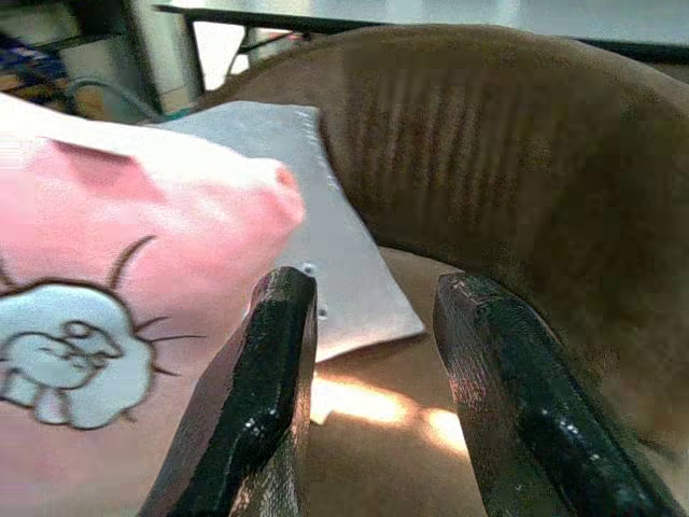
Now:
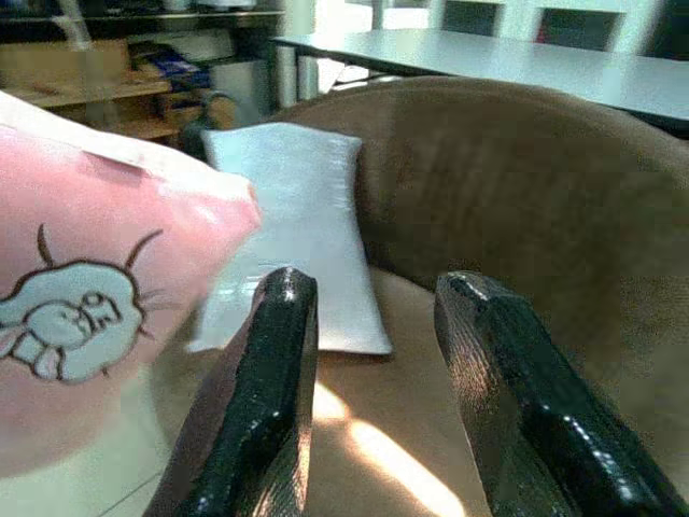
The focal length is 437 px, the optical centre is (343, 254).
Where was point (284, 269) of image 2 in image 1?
on the gripper
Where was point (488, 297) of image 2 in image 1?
on the gripper
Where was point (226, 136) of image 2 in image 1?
[177, 126]
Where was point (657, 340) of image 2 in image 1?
out of view
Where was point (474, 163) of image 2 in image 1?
[447, 114]
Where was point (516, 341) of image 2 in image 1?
on the gripper
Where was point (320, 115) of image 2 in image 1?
[266, 87]
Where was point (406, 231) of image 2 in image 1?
[385, 197]
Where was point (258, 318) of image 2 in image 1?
on the gripper
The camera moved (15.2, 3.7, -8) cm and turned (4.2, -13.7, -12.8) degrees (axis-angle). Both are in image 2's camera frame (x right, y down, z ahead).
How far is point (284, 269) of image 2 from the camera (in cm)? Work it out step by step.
Match in image 1: it moves with the camera, so can't triangulate
Depth by eye ≈ 9.3 cm
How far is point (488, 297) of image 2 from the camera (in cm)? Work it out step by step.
Match in image 1: it moves with the camera, so can't triangulate
Depth by eye ≈ 7.9 cm
